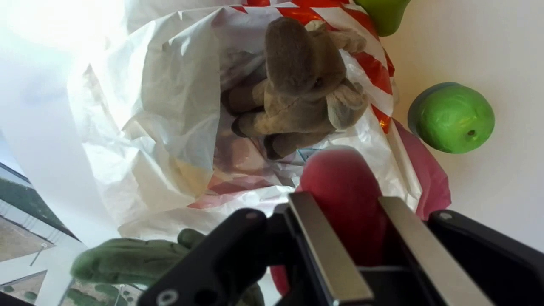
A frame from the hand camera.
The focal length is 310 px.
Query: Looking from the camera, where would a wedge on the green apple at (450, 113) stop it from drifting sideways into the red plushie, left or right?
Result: left
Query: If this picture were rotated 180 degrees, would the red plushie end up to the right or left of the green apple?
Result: right
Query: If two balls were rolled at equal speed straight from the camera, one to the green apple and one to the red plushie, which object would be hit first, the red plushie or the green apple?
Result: the red plushie
